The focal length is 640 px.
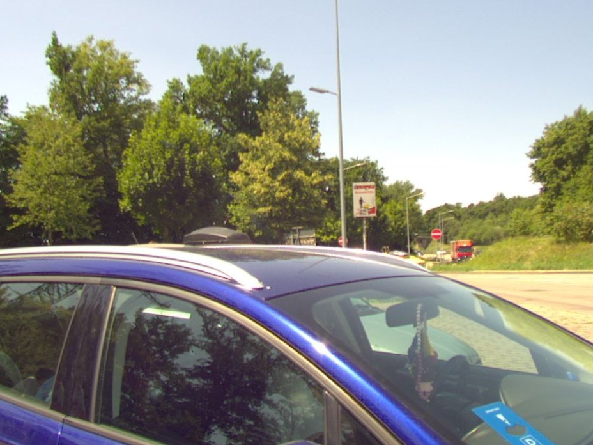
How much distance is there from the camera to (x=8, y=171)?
37.8m

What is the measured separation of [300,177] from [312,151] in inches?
60.6

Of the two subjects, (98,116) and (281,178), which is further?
(98,116)

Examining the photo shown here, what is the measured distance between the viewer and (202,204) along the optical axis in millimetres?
36901

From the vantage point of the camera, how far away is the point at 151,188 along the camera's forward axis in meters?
34.3

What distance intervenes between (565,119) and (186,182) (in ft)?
107

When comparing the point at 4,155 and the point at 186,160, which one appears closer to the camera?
the point at 186,160

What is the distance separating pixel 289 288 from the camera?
258 centimetres

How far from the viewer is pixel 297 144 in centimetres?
2475

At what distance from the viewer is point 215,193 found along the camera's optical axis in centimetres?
3836

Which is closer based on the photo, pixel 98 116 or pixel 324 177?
pixel 324 177

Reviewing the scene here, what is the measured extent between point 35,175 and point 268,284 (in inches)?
1194

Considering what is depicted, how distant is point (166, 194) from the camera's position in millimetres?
34274

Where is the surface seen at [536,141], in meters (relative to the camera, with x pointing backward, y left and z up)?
(-51.24, -18.39, 6.01)

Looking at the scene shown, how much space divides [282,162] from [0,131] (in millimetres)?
22513

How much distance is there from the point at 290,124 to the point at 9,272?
2345 cm

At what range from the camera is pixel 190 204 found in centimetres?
3423

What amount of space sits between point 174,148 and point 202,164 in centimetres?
179

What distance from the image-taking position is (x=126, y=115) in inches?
1974

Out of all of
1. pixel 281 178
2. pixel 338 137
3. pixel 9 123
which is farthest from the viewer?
pixel 9 123

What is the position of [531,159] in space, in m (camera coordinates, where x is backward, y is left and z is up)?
(-51.95, -18.32, 4.75)

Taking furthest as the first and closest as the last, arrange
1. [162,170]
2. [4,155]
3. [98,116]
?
[98,116] > [4,155] > [162,170]

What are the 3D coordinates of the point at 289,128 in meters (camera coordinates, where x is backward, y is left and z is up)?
(-25.13, 0.32, 3.55)
